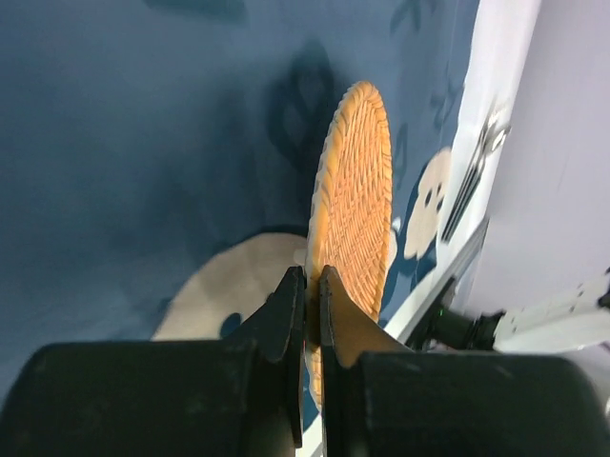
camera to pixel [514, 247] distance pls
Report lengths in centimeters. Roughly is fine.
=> 82 cm
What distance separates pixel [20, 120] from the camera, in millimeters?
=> 97 mm
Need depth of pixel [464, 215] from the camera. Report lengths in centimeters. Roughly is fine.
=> 60 cm
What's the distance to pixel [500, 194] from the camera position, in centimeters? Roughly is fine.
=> 78 cm
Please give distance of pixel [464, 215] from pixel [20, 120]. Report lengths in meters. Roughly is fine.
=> 0.60 m
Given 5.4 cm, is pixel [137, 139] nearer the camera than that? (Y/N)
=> N
